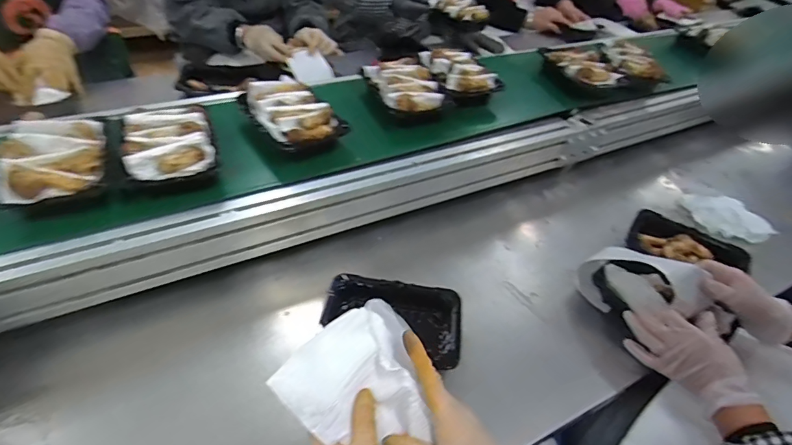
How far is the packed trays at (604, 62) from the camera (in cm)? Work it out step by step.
Edges: (545, 64), (660, 64)
Physical span ~ 25.3 cm
Apparent span = 660 - 545 = 115 px
Focal length ~ 450 px
Distance = focal length * physical span / apparent span = 450 * 25.3 / 115 = 99.0 cm
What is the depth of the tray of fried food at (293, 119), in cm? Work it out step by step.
Edges: (248, 80), (321, 149)
Physical span ~ 16.3 cm
Apparent span = sqrt((321 - 248)**2 + (149 - 80)**2) = 100 px
Distance = focal length * physical span / apparent span = 450 * 16.3 / 100 = 73.3 cm
